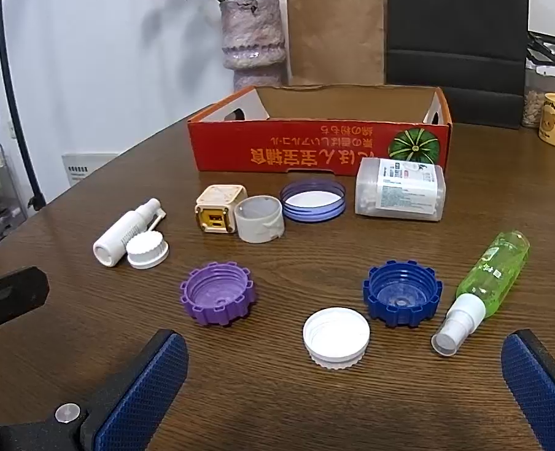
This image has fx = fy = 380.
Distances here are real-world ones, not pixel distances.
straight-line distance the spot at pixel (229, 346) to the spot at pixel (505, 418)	17.8 centimetres
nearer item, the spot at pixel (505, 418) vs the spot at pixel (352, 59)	the spot at pixel (505, 418)
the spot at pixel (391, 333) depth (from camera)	23.2 centimetres
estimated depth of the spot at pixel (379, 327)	23.9 centimetres
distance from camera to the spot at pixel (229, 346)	24.3 centimetres
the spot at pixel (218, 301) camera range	27.0 centimetres
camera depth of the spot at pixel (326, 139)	42.3 centimetres
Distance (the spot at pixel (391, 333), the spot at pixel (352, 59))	58.6 centimetres
